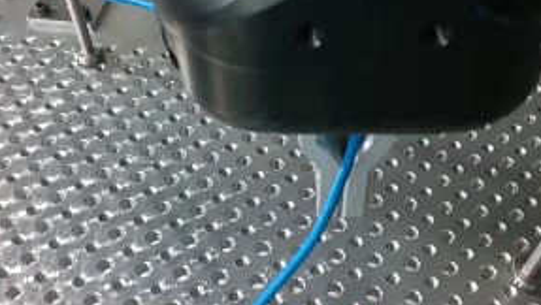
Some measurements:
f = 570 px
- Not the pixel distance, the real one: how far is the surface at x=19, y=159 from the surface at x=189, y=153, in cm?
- Roughly 10.0 cm.
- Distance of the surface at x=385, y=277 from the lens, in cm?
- Maybe 29.7 cm.
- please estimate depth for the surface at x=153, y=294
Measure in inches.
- Around 11.5 in.
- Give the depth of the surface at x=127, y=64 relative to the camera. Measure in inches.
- The camera is 16.1 in from the surface at x=127, y=64.
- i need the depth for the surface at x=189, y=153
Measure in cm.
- It's about 35.4 cm away.
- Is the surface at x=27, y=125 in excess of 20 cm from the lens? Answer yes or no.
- Yes
